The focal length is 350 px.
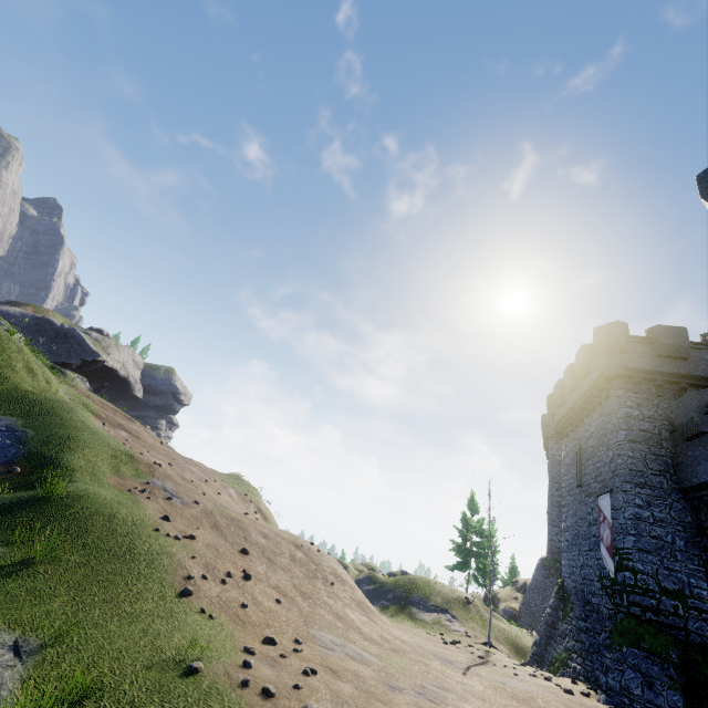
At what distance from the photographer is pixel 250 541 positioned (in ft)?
47.0

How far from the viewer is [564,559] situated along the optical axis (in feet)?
75.7

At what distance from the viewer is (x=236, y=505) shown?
20969 mm

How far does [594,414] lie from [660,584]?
362 inches

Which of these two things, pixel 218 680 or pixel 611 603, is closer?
pixel 218 680

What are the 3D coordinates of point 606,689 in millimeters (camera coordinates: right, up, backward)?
(9567, -12708, -13398)

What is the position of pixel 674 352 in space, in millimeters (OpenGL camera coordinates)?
(16892, 88, -18672)

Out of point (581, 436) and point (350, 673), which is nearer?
point (350, 673)

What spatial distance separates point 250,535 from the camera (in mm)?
14852

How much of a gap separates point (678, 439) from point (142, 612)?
22141mm

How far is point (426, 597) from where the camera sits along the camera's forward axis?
25.6m

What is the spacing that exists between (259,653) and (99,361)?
64112 millimetres

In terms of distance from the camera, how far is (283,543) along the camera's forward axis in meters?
15.6

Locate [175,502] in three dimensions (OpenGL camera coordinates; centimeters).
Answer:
(-726, -605, -1439)

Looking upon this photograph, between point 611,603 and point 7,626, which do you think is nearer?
point 7,626

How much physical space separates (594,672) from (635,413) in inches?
474

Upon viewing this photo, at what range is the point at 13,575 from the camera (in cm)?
736

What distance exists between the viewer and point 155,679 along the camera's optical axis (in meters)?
5.89

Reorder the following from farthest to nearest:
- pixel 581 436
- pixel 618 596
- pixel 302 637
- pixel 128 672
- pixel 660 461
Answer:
pixel 581 436 → pixel 660 461 → pixel 618 596 → pixel 302 637 → pixel 128 672

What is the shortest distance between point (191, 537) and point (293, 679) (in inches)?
253

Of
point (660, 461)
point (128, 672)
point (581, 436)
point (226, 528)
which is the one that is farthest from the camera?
point (581, 436)

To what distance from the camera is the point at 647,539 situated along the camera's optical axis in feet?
51.4

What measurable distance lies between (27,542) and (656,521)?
22.9 meters
